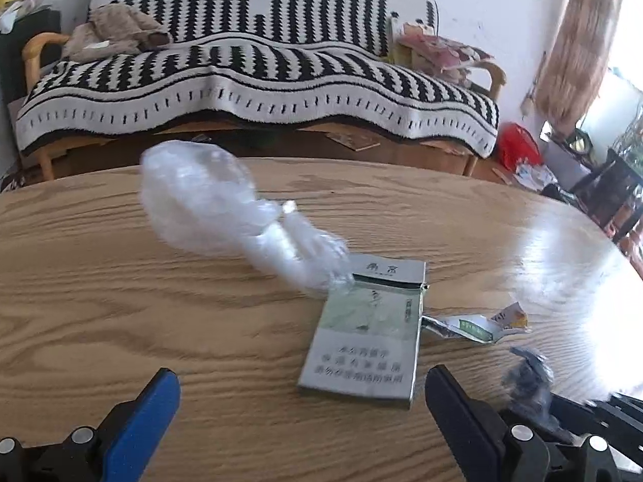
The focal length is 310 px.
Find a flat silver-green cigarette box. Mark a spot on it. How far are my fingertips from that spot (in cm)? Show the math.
Where the fingertips would meet: at (298, 365), depth ≈ 13.1 cm
Flat silver-green cigarette box: at (364, 339), depth ≈ 16.0 cm
Forward = object depth - fingertip depth = 16.0 - 13.1 = 2.9 cm
Right of the fingertips ≈ 3.4 cm
Down from the fingertips ≈ -0.6 cm
Distance = √(forward² + right² + down²) = √(2.9² + 3.4² + (-0.6)²) = 4.5 cm
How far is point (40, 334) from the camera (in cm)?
14.7
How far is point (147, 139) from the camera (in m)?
0.77
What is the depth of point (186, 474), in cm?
11.9
